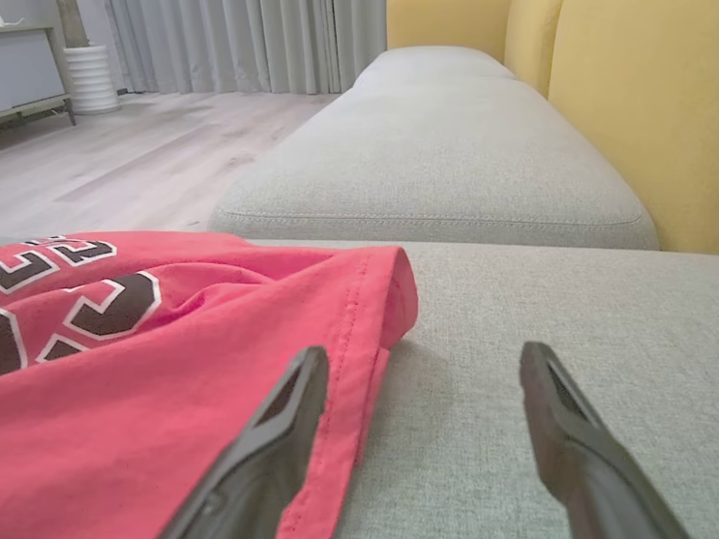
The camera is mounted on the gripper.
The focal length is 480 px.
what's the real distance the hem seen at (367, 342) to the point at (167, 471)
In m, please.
0.084 meters
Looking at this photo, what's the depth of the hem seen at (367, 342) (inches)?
7.4 inches
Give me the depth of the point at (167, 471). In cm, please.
16.8 centimeters
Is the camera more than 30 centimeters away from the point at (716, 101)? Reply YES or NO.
YES
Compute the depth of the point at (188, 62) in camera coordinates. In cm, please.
373.8 centimeters
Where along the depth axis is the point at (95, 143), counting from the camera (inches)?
97.6 inches
